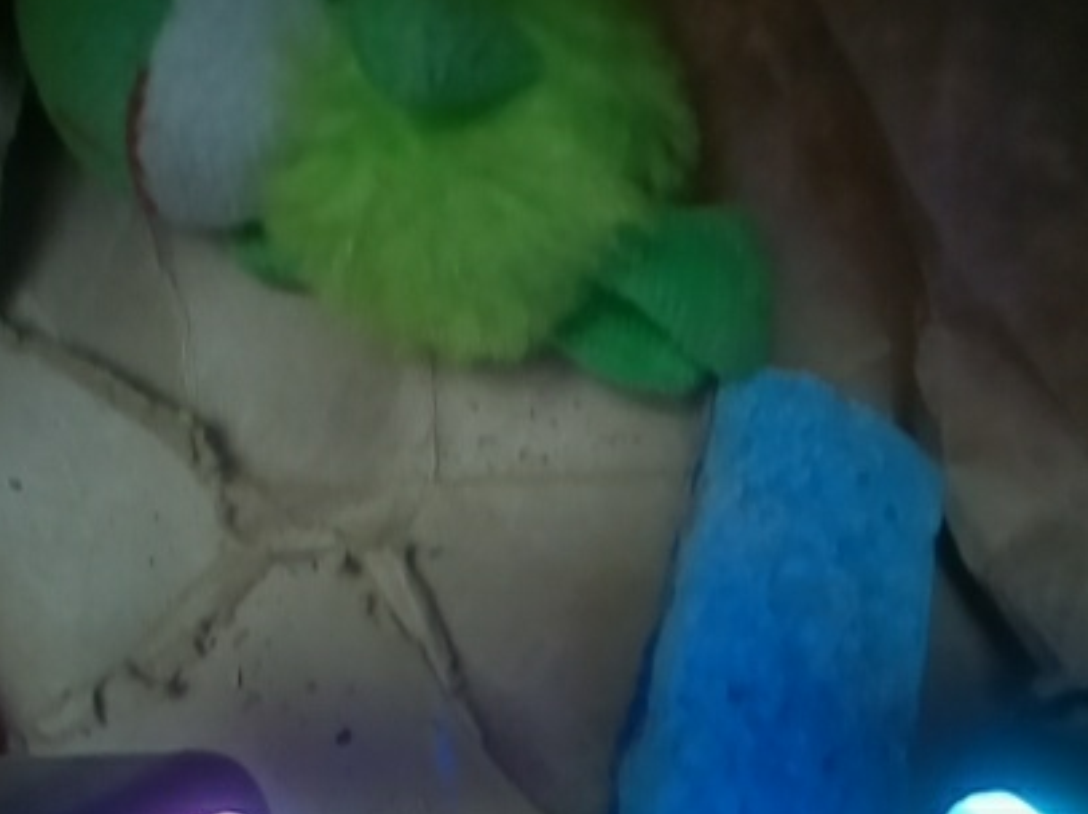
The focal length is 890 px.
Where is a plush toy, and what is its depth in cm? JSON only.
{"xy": [376, 70], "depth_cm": 7.2}
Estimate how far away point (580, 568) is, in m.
0.108
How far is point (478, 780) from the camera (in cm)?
10.8
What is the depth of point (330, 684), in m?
0.108
